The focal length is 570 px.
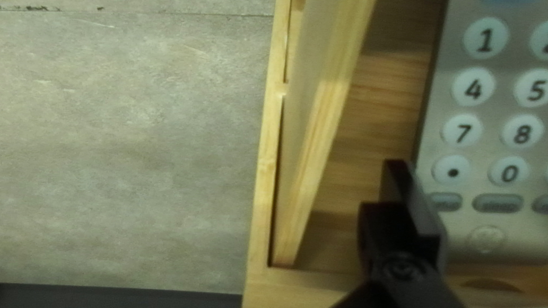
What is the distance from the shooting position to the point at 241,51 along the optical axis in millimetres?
302

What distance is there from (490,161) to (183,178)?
0.274 m

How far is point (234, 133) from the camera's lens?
1.152 feet

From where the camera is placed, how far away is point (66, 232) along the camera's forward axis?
457 millimetres

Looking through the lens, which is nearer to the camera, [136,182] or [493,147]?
[493,147]

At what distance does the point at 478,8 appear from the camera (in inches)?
4.93

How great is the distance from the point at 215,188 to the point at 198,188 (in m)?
0.012

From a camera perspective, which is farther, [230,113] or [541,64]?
[230,113]

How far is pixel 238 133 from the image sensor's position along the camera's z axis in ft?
1.151

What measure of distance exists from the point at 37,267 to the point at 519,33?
482 millimetres

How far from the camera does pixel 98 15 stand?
0.291 metres

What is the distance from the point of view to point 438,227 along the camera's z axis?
121mm

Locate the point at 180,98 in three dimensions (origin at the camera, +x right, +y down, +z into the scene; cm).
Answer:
(-5.4, -3.2, 33.2)

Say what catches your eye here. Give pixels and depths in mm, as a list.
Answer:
- remote (539,87): 133 mm

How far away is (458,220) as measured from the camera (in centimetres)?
15.1

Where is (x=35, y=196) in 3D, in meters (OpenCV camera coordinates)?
(-0.178, 0.032, 0.420)

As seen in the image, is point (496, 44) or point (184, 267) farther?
point (184, 267)
